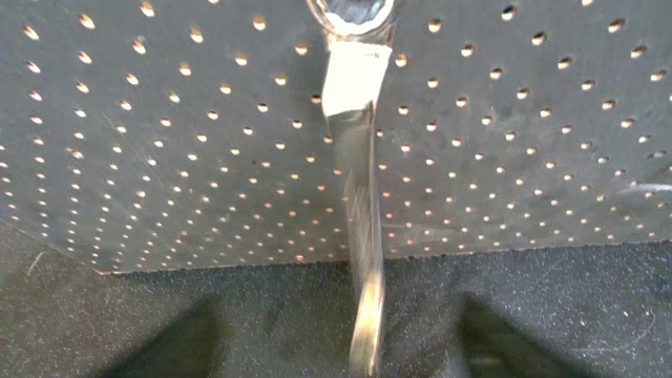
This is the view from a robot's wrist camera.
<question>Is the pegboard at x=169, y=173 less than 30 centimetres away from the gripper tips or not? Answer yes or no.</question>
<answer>Yes.</answer>
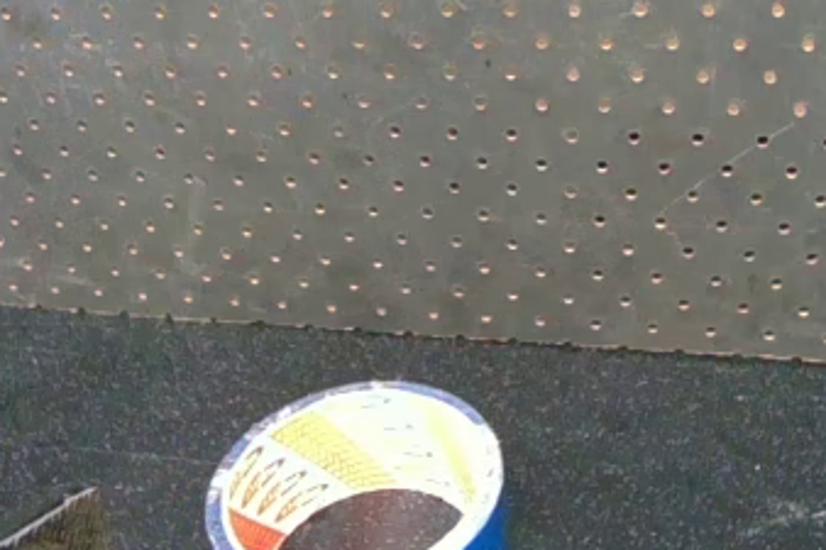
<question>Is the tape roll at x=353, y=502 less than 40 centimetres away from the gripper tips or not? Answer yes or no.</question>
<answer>Yes.</answer>
